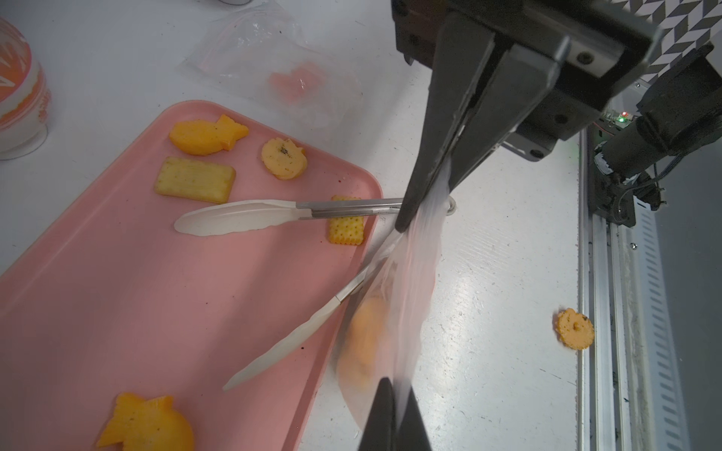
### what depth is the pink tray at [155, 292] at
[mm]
198 millimeters

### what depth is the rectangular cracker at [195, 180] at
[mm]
228 millimeters

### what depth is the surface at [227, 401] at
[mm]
185 millimeters

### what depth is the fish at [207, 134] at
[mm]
241 millimeters

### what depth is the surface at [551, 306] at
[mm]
286 millimeters

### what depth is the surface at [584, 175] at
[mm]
381 millimeters

